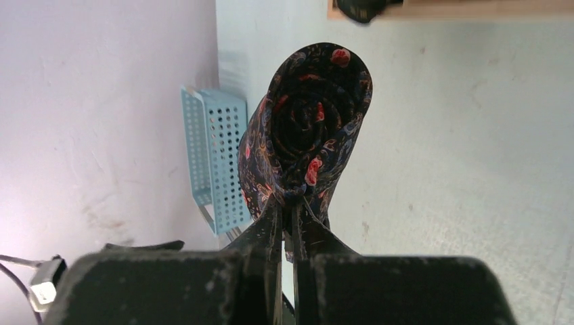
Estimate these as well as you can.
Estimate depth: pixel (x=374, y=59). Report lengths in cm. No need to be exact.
28 centimetres
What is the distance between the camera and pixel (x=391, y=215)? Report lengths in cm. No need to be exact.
29 centimetres
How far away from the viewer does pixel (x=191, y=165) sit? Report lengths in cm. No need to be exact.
74 centimetres
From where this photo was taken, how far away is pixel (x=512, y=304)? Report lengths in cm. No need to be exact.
20 centimetres
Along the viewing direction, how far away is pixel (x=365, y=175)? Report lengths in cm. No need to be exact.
31 centimetres
